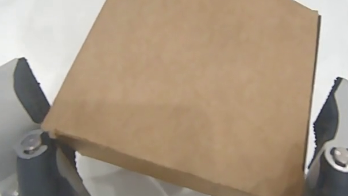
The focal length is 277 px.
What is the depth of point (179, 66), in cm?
9.2
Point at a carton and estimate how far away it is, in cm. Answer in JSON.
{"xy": [197, 28], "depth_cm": 10.0}
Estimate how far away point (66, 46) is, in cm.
16.7
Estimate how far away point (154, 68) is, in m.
0.09
